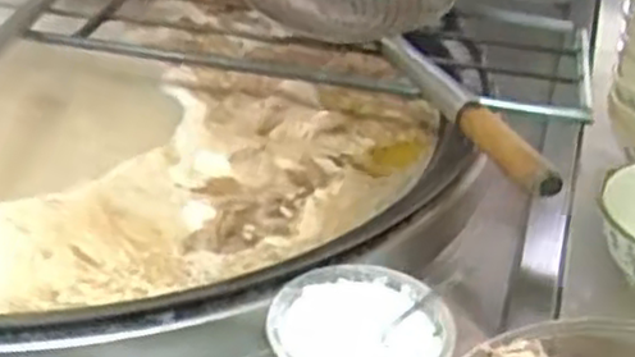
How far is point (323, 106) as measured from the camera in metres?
0.921

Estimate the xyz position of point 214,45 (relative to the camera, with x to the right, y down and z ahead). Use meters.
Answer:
(-0.111, -0.144, 0.975)

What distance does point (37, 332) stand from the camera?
0.679 m

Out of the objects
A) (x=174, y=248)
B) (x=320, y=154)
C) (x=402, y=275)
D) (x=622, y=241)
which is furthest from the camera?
(x=320, y=154)

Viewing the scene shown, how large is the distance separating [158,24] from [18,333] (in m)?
0.423

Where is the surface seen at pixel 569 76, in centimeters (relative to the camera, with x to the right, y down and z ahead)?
(22.4, -9.1, 79.8)

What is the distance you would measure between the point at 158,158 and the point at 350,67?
0.207 meters

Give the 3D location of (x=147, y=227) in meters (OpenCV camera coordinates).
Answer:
(-0.152, 0.043, 0.818)

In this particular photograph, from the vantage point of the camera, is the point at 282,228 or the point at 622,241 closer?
the point at 622,241

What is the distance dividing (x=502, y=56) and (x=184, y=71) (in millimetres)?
344

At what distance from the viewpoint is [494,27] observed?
814 millimetres

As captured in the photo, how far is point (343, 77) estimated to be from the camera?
0.872m

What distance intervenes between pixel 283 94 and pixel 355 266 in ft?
0.849

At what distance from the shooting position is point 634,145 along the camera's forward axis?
0.682 meters

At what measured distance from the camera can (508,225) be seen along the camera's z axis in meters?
0.791

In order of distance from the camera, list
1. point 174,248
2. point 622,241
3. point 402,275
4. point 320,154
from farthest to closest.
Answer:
point 320,154 → point 174,248 → point 402,275 → point 622,241

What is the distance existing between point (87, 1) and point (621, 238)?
0.653 metres

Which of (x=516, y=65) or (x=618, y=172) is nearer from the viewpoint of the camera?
(x=618, y=172)

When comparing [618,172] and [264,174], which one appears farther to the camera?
[264,174]

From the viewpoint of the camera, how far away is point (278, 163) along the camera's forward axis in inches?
34.32

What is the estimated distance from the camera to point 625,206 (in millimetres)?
685

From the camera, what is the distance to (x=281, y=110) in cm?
90.9

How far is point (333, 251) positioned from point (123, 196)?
225mm
